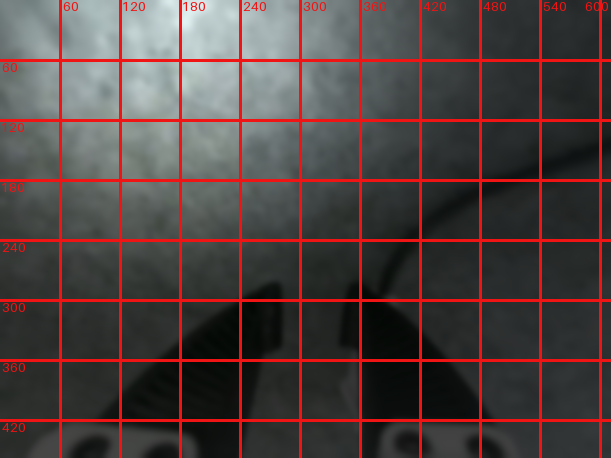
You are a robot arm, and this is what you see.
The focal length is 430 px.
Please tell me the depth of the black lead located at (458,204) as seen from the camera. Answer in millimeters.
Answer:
Roughly 119 mm.
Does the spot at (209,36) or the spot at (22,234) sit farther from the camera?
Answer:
The spot at (22,234).
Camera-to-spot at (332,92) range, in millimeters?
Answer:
Roughly 105 mm.
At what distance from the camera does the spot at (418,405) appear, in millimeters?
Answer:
Roughly 84 mm.
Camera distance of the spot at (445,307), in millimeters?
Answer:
Roughly 135 mm.
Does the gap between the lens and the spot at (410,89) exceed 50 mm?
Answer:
Yes.
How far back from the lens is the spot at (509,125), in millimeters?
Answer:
Roughly 109 mm.
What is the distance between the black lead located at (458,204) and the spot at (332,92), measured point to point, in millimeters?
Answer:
Roughly 47 mm.
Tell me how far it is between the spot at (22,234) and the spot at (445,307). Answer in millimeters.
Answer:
Roughly 126 mm.
